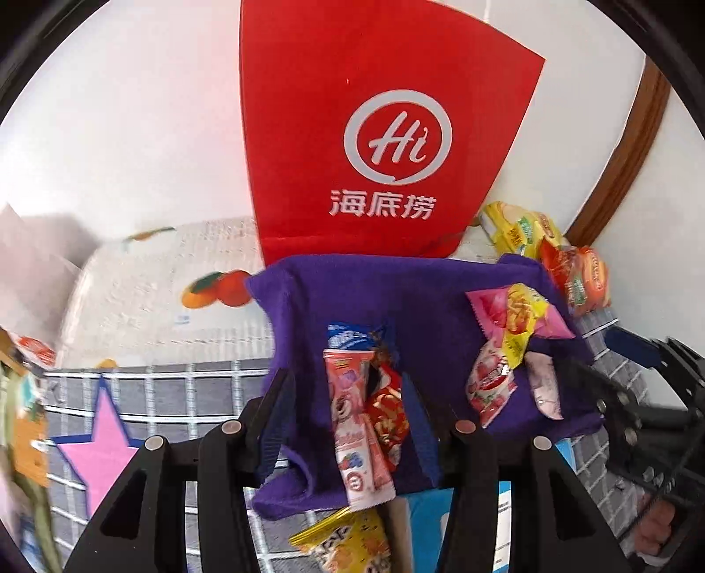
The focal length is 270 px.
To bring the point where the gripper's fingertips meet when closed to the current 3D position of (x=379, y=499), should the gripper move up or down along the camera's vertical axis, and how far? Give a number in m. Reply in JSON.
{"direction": "down", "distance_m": 0.073}

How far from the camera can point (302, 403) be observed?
7.54 inches

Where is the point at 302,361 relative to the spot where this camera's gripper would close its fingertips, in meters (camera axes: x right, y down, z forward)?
(-0.035, 0.009, 0.078)

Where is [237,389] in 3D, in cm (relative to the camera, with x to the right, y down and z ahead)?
(-9.1, 6.9, 20.3)

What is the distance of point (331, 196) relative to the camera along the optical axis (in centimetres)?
21.1

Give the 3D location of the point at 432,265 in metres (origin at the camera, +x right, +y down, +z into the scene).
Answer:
(0.087, -0.042, 0.268)

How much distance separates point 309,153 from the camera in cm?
17.1

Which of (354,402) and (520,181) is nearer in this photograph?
(354,402)

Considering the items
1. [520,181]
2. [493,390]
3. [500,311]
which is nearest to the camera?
[493,390]

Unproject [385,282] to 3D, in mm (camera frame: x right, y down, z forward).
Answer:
(36, -23, 263)

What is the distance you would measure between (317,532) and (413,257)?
261mm

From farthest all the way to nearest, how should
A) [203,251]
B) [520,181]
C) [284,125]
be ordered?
[520,181]
[203,251]
[284,125]

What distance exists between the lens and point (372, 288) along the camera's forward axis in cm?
26.1

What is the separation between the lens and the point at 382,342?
9.16 inches

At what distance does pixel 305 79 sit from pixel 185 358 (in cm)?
23.8

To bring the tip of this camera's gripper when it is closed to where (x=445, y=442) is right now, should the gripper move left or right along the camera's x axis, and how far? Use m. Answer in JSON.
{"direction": "right", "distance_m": 0.029}

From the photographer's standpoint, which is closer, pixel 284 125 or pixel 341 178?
pixel 284 125

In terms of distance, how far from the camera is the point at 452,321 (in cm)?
26.5

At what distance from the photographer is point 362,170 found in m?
0.19

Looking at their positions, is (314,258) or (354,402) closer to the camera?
(354,402)

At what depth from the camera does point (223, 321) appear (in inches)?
9.43

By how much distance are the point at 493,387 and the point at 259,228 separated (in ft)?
0.83

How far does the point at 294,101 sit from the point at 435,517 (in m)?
0.27

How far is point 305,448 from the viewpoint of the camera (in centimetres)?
15.9

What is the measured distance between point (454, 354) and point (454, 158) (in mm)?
179

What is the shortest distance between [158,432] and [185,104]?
1.040ft

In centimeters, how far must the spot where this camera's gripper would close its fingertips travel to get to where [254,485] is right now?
7.5
